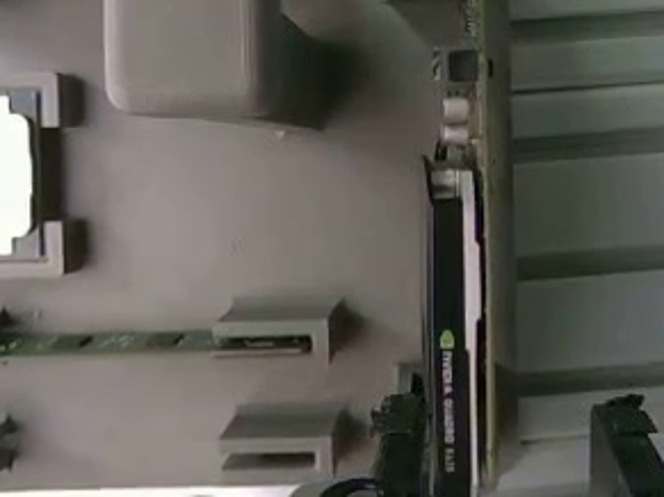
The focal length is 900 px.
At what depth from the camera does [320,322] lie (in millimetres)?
279

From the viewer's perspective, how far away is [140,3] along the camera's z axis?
158mm

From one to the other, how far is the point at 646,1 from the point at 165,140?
0.17 m

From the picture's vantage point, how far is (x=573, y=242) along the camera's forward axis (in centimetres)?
29.6

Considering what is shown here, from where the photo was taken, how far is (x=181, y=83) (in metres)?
0.16

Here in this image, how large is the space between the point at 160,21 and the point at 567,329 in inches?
7.51

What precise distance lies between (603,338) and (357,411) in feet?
0.28

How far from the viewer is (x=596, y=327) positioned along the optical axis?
11.75 inches

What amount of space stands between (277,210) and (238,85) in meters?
0.14

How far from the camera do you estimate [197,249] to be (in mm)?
307

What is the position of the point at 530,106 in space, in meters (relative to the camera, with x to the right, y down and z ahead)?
(0.066, -0.048, 0.293)

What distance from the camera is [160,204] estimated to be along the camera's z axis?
307 mm

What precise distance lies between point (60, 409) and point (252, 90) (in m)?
0.19

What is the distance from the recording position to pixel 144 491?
326 mm

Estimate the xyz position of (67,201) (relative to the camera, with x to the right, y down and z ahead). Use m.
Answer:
(-0.086, -0.016, 0.311)

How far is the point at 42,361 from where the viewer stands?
0.29 metres

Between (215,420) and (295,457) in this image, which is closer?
(295,457)

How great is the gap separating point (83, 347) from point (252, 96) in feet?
0.53

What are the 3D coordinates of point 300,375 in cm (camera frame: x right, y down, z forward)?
(-0.9, 4.1, 30.7)
